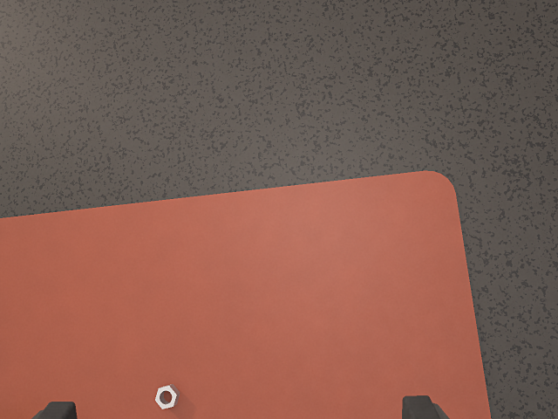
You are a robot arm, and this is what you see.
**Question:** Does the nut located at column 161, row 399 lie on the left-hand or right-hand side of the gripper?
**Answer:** left

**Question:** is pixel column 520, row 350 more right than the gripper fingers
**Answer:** Yes.

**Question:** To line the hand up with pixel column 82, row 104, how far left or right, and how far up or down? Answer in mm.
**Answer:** left 141 / up 71

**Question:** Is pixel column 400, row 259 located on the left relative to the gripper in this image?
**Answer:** No.

